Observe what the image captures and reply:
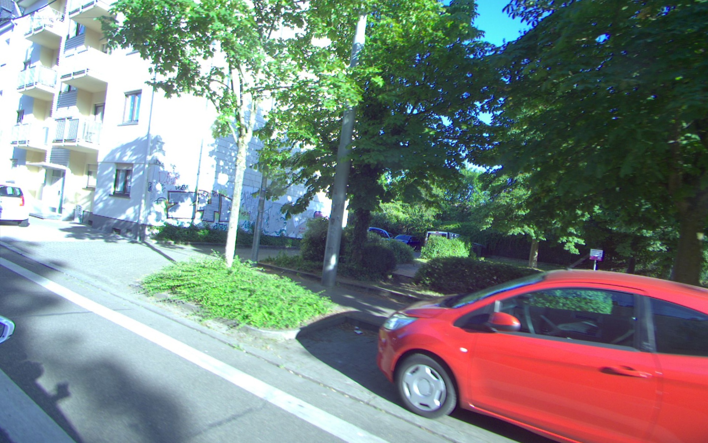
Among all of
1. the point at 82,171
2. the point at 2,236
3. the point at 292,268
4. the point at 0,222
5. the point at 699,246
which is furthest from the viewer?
the point at 82,171

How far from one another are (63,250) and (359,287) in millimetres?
7806

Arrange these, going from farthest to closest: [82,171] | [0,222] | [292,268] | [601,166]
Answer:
[82,171] → [0,222] → [292,268] → [601,166]

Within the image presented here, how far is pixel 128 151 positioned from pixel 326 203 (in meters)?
10.6

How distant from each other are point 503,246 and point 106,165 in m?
31.8

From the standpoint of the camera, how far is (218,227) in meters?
15.6

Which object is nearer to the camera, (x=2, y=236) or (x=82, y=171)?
(x=2, y=236)

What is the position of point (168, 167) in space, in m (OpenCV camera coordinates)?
(-6.95, -2.30, 13.50)

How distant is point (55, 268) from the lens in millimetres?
7487

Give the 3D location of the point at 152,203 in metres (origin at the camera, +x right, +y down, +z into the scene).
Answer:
(-7.35, -0.97, 13.17)

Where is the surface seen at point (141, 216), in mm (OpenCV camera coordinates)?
(-7756, -506, 13193)

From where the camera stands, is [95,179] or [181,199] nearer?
[181,199]

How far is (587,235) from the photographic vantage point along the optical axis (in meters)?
24.5

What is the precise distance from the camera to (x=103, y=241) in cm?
1168

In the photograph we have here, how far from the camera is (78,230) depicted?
14036mm

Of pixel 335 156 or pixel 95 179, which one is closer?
pixel 335 156

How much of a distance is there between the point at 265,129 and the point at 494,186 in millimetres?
18907

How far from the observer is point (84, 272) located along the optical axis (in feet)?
24.1

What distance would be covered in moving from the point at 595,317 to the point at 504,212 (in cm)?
2069

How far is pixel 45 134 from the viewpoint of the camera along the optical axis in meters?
18.2

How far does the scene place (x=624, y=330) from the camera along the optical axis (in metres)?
3.56

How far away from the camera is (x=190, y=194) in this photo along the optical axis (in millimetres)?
14354

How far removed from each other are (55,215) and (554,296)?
21.3 metres
